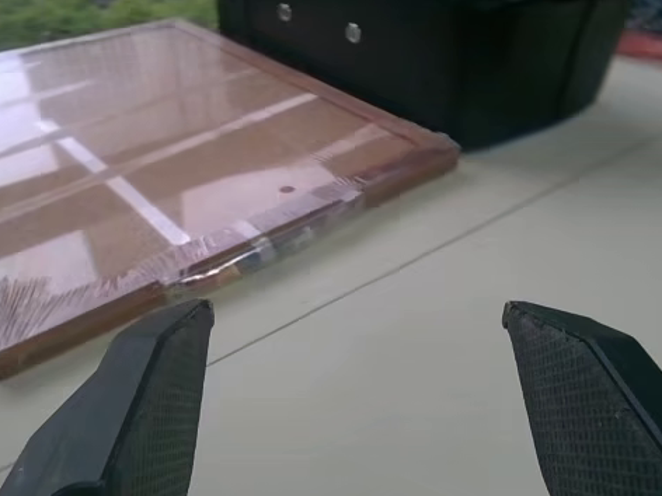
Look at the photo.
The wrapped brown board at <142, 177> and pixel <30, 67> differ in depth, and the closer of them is the wrapped brown board at <142, 177>.
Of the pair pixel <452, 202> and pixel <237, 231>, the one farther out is pixel <452, 202>.
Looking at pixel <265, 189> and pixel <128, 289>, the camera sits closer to pixel <128, 289>.
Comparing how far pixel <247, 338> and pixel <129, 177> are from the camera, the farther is pixel <129, 177>.
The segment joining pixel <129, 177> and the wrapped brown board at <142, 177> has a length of 0.8 centimeters.
